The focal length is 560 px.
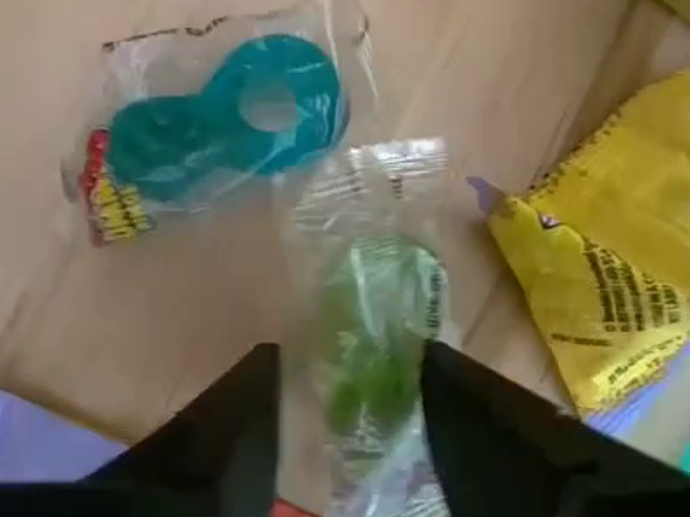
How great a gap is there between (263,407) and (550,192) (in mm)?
70

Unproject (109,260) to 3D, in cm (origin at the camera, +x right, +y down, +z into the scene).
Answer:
(-4.3, 0.0, 10.0)

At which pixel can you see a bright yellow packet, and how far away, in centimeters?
(651, 218), 10.2 centimeters

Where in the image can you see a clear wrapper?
(374, 329)

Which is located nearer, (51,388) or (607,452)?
(607,452)

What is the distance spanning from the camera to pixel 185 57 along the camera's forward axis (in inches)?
4.06

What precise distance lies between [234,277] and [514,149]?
0.205 feet

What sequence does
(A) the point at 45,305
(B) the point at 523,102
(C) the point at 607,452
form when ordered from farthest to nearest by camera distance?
(B) the point at 523,102 > (A) the point at 45,305 > (C) the point at 607,452

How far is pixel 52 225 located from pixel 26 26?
3.6cm

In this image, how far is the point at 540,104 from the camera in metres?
0.119

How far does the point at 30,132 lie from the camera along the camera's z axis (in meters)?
0.097

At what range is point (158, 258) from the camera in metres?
0.102

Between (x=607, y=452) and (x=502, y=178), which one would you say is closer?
(x=607, y=452)

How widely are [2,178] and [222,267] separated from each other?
0.042 m

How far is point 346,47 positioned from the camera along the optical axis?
0.110m

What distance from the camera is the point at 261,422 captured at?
0.075 metres

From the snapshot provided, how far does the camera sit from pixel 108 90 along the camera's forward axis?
100 millimetres

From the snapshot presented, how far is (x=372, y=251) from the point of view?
4.28 inches

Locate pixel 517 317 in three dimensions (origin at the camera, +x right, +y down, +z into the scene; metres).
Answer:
(0.035, 0.012, 0.115)
